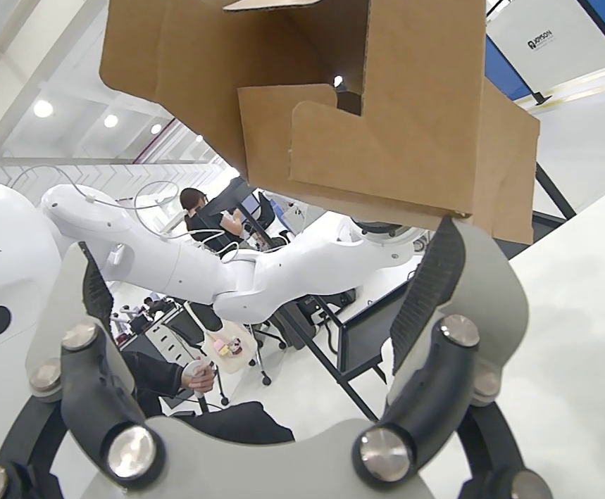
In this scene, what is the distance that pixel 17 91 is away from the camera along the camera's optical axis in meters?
3.123

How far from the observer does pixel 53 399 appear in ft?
0.251

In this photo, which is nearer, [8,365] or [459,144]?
[459,144]

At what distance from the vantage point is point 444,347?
7.8cm

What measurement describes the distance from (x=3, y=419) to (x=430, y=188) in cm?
33.4

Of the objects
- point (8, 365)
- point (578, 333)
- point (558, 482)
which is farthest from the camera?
point (578, 333)

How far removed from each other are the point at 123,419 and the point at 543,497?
0.082 m

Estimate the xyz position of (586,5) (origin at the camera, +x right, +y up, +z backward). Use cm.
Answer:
(184.9, 155.1, -205.8)

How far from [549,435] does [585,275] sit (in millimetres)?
218

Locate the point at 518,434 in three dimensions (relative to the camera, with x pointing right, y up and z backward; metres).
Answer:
(0.205, -0.178, -0.358)

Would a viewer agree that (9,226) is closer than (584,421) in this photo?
Yes

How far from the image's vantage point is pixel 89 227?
41.8 cm

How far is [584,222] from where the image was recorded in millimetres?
527

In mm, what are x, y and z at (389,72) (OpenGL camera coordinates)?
(29, 57, -110)

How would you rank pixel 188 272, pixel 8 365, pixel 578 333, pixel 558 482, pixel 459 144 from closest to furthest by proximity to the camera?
pixel 459 144 → pixel 8 365 → pixel 558 482 → pixel 578 333 → pixel 188 272

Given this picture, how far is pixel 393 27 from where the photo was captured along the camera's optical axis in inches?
4.20

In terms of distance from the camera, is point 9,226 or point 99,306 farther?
point 9,226

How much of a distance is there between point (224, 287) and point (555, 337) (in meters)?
0.412

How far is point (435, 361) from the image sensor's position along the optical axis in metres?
0.076

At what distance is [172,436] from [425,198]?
9.8cm

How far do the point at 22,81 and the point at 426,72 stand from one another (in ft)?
14.860

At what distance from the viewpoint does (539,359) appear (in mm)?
409

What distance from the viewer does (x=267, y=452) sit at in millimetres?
61
